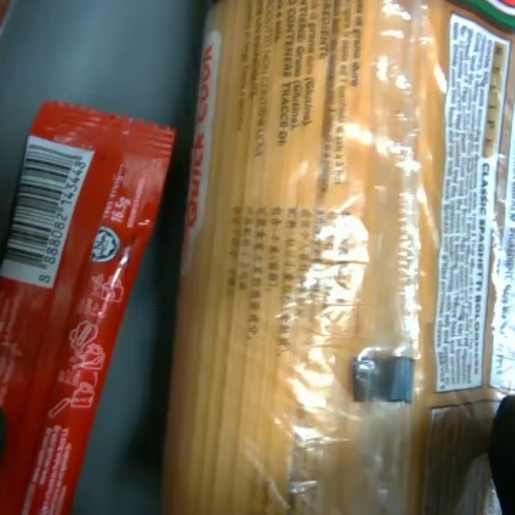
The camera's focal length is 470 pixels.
The sideways direction that takes the gripper away from the barcode located at column 57, row 163 is right.
The vertical direction in the image that takes the gripper away from the slim red sachet located at column 96, row 155 is down.
As the camera sees it, getting the barcode located at column 57, row 163 to the slim red sachet located at column 96, row 155 takes a move of 0.8 centimeters to the right, 0.2 centimeters up and 0.1 centimeters forward.
